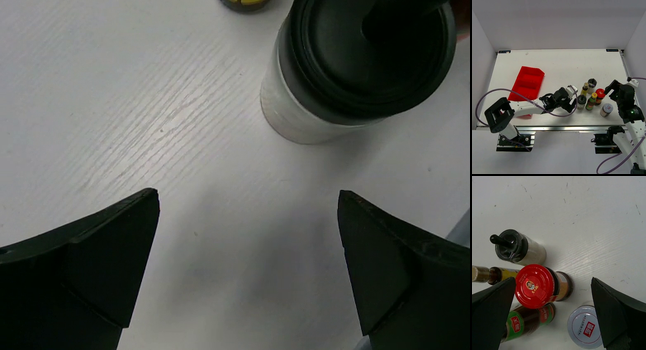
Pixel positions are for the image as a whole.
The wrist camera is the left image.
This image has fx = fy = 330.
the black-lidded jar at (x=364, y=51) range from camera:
11.1 centimeters
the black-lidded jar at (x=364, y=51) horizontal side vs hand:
Right
